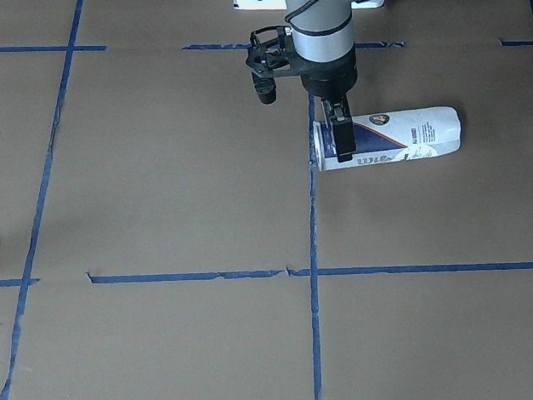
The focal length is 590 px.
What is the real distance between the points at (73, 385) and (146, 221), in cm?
23.6
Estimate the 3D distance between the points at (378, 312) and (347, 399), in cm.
12.2
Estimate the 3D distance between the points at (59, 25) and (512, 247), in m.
0.818
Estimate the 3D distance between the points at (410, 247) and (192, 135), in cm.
38.0
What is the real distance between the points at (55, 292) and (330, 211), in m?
0.396
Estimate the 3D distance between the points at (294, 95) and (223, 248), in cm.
28.0
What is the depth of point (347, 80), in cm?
74.7
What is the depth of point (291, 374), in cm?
77.8
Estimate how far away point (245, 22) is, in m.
1.011
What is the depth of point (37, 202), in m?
0.856
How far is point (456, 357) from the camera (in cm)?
79.3
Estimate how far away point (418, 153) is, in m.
0.877
